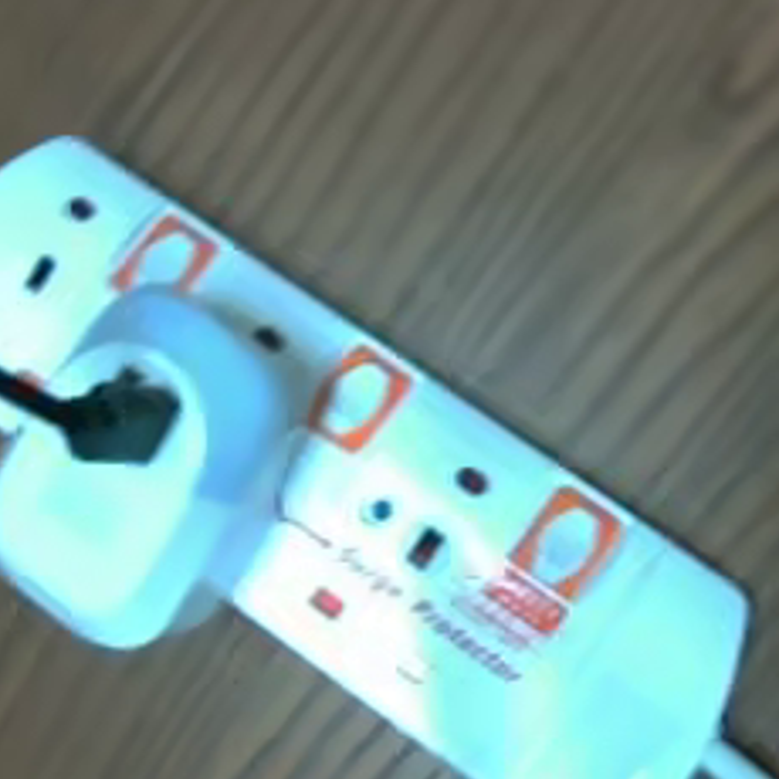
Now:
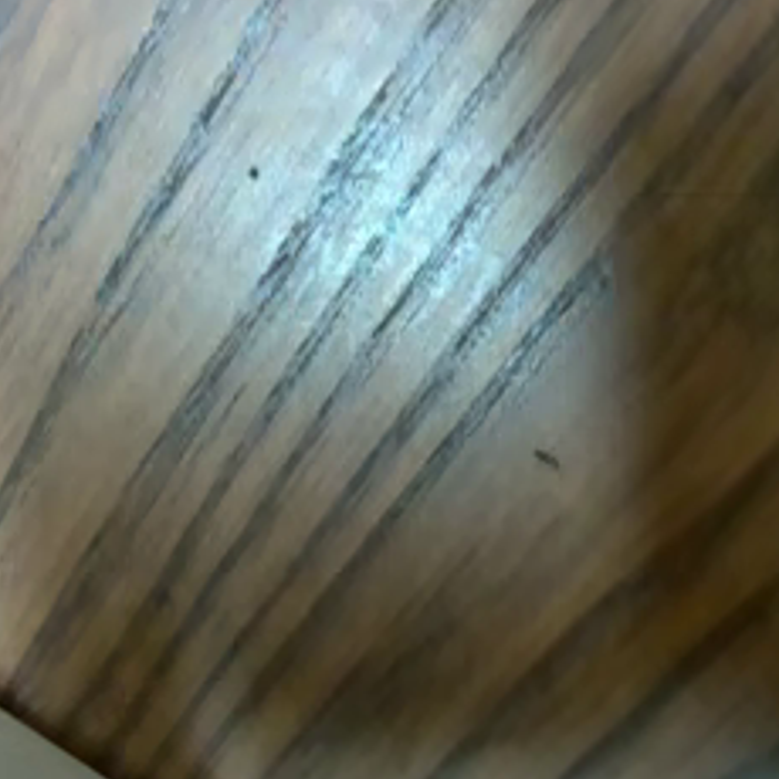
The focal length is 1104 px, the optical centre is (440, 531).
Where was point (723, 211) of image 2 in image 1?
[690, 97]
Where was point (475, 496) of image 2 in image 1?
[595, 217]
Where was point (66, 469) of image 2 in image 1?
[420, 218]
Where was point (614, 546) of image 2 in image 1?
[654, 235]
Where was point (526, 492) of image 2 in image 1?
[617, 214]
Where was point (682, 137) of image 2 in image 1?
[674, 71]
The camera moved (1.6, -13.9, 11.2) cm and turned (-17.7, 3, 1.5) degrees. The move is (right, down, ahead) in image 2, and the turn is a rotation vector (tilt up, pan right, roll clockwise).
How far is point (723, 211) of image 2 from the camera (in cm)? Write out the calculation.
Same point in image 1: (690, 97)
Lens distortion: small
Without the rotation = (690, 97) rotated by (17.7, -3, -1.5) degrees = (654, -367)
Parallax in y = -367 - 211 = -578 px
Pixels from centre = -367 - 531 = -898 px
Depth = (focal length * move down - pixels from centre * move ahead) / parallax = (1104 * (-13.9) - (-898) * 11.2) / (-578) = (-15345.6 - (-10057.6)) / (-578) = -5288 / (-578) = 9.1 cm
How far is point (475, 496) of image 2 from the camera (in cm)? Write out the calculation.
Same point in image 1: (595, 217)
Lens distortion: small
Without the rotation = (595, 217) rotated by (17.7, -3, -1.5) degrees = (541, -202)
Parallax in y = -202 - 496 = -698 px
Pixels from centre = -202 - 531 = -733 px
Depth = (focal length * move down - pixels from centre * move ahead) / parallax = (1104 * (-13.9) - (-733) * 11.2) / (-698) = (-15345.6 - (-8209.6)) / (-698) = -7136 / (-698) = 10.2 cm
